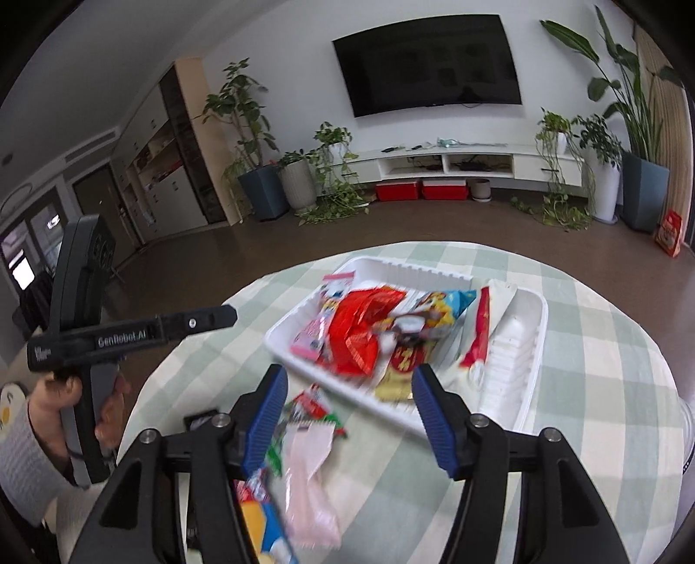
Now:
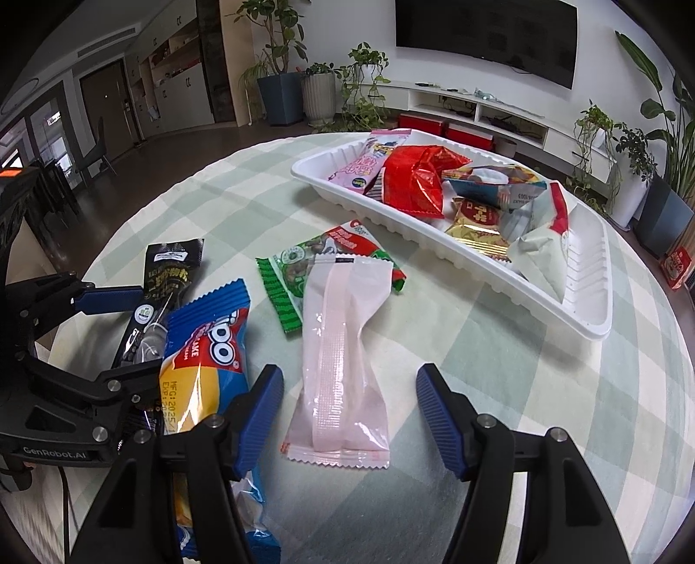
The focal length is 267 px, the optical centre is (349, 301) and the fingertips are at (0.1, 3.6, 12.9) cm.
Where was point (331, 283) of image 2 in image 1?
[294, 448]
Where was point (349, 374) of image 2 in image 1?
[305, 503]
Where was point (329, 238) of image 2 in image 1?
[297, 403]
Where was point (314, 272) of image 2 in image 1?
[286, 438]
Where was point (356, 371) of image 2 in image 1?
[308, 502]
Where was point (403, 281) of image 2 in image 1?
[346, 434]
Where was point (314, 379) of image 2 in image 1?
[291, 506]
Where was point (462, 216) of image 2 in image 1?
[389, 368]
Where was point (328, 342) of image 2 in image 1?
[294, 486]
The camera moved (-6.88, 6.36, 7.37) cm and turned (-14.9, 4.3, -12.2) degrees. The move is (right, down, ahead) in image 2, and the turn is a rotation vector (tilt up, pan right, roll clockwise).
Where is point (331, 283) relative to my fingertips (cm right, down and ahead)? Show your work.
Same point in image 1: (294, 448)
Lens distortion: too large to triangulate
Estimated depth ≈ 13.6 cm
Right of the camera = (x - centre x) · depth / focal length = (331 - 349) · 13.6 / 267 = -0.9 cm
Down from the camera = (y - centre y) · depth / focal length = (283 - 301) · 13.6 / 267 = -0.9 cm
Offset = (right, down, depth) - fingertips = (-0.9, -0.9, 13.6) - (0.1, 3.6, 12.9) = (-1.0, -4.5, 0.7) cm
Between the fingers? no
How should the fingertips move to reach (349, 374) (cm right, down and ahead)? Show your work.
Same point in image 1: (305, 503)
Lens distortion: too large to triangulate
Estimated depth ≈ 11.0 cm
Right of the camera = (x - centre x) · depth / focal length = (349 - 349) · 11.0 / 267 = 0.0 cm
Down from the camera = (y - centre y) · depth / focal length = (374 - 301) · 11.0 / 267 = 3.0 cm
Offset = (right, down, depth) - fingertips = (0.0, 3.0, 11.0) - (0.1, 3.6, 12.9) = (-0.1, -0.6, -1.9) cm
Between the fingers? maybe
